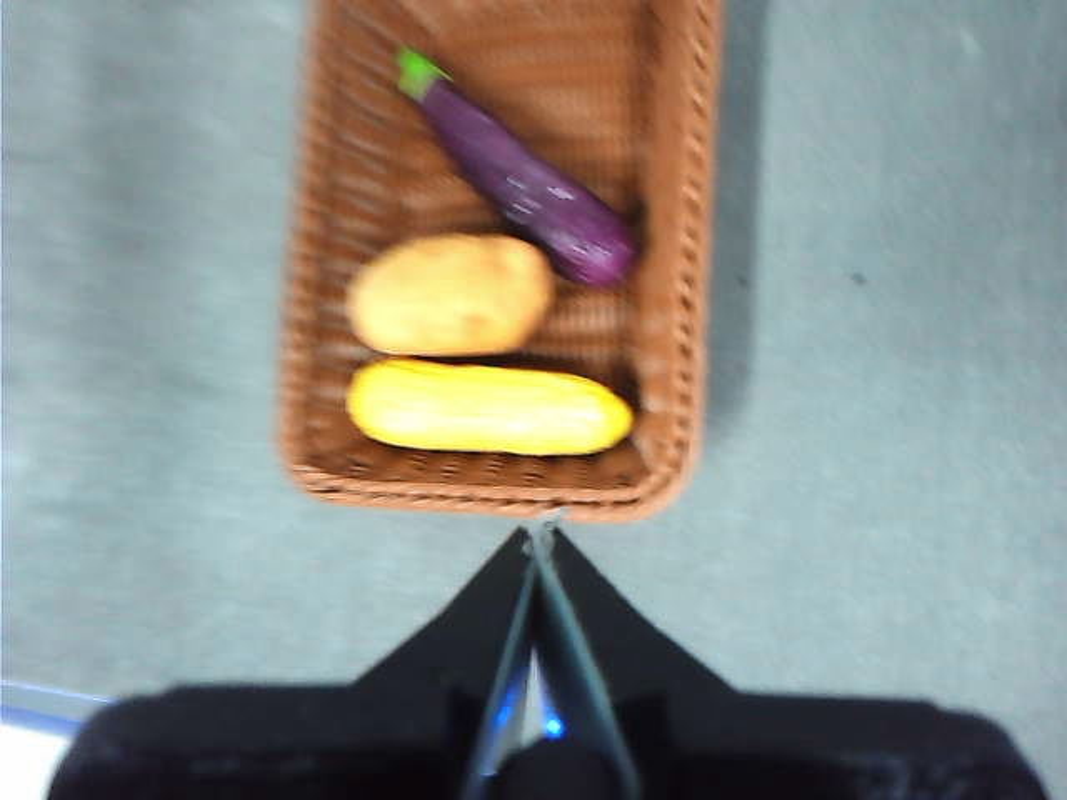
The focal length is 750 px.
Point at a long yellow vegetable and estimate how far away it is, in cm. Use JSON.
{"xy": [487, 409], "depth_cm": 33.8}
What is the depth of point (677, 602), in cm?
36.7
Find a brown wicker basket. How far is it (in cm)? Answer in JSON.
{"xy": [671, 250], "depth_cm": 32.3}
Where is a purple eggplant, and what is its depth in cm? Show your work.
Pixel: (525, 175)
Opposite edges: (482, 195), (527, 148)
Apparent span = sqrt((527 - 482)**2 + (195 - 148)**2) = 65 px
True span ~ 3.0 cm
Depth = focal length * true span / apparent span = 750 * 3.0 / 65 = 34.6 cm
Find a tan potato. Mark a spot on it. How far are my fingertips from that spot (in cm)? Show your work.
Where the fingertips would meet: at (546, 542), depth ~ 13.4 cm
Tan potato: at (452, 295), depth ~ 32.6 cm
Ahead = object depth - fingertip depth = 32.6 - 13.4 = 19.2 cm
Right of the fingertips ~ -4.1 cm
Down from the fingertips ~ -7.0 cm
Distance = sqrt(ahead**2 + right**2 + down**2) = sqrt(19.2**2 + (-4.1)**2 + (-7.0)**2) = 20.8 cm
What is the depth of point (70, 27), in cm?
46.5
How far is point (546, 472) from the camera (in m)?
0.336
